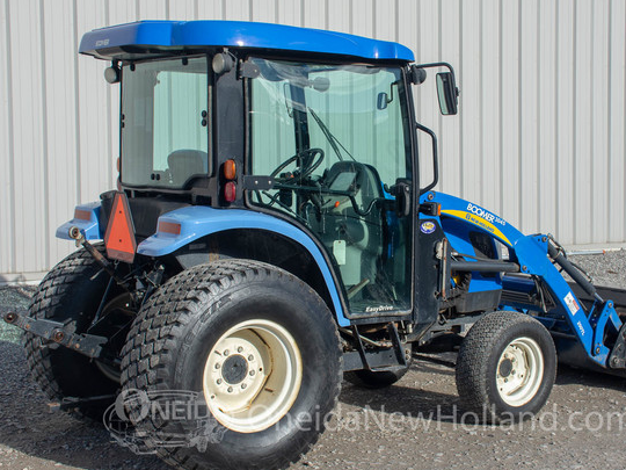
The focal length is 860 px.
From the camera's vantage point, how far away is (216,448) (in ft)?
12.7

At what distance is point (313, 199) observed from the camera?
4538 mm

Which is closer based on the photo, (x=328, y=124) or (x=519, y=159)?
(x=328, y=124)

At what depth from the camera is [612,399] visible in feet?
18.1

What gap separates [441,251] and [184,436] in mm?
1939

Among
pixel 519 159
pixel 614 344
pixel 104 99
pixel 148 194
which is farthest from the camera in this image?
pixel 519 159

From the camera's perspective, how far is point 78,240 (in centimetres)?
442

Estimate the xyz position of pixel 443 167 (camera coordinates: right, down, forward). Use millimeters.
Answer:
(1634, -843, 10676)

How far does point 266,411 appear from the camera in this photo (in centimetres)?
413

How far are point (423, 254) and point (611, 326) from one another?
1653 millimetres

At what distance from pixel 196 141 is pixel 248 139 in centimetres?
30

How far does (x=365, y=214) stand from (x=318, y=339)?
87 cm

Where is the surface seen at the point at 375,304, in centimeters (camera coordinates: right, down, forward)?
(34, 38, 471)

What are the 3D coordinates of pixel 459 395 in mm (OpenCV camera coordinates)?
(851, 929, 4955)

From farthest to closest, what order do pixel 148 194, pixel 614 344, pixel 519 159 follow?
pixel 519 159
pixel 614 344
pixel 148 194

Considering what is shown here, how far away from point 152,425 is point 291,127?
1.68m

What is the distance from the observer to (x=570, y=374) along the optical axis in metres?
6.15

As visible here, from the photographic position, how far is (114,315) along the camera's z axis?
16.0ft

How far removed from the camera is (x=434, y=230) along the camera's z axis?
4.94 meters

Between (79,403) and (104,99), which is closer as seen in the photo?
(79,403)

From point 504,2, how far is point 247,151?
25.6ft

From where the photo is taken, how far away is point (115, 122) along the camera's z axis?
9266mm

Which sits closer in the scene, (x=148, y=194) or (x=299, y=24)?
(x=148, y=194)
